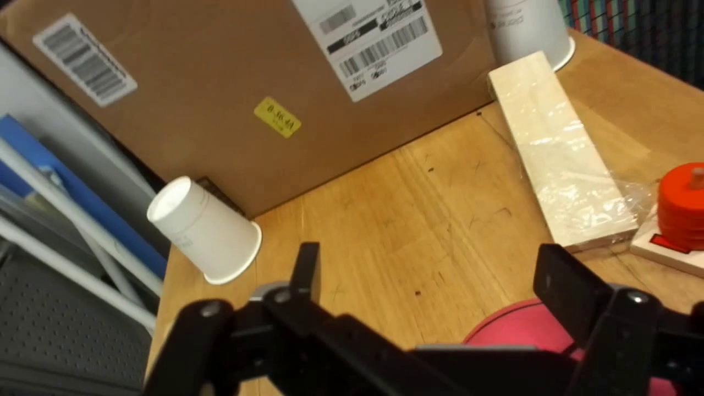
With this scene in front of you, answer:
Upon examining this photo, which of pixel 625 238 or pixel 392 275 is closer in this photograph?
pixel 625 238

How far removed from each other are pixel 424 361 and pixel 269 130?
38.6 cm

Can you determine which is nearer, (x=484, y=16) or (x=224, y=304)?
(x=224, y=304)

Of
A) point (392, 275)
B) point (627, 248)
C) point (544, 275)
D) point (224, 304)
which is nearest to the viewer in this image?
point (224, 304)

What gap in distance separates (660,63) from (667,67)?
35 mm

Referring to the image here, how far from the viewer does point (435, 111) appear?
451mm

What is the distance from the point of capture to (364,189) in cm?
46.4

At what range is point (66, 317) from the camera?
96.6 cm

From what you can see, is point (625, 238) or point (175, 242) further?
point (175, 242)

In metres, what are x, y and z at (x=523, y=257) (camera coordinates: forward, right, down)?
(0.316, 0.133, 0.044)

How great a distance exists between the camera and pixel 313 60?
392mm

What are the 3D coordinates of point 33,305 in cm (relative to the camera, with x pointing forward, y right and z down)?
(91.1, -72.4, 23.7)

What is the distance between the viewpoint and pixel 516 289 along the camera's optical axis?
11.90 inches

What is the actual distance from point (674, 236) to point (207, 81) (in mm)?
397

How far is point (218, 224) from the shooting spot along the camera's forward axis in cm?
45.4

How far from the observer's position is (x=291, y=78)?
1.319ft

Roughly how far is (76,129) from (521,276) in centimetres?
115.1

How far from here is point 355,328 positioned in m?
0.093

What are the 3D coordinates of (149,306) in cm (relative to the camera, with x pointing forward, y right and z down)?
(117.0, -59.2, 30.6)

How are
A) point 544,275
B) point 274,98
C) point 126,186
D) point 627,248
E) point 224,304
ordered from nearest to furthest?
point 224,304 → point 544,275 → point 627,248 → point 274,98 → point 126,186

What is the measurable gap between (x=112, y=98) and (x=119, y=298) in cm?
77.2

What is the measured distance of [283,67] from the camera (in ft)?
1.292

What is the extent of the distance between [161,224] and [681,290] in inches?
17.61
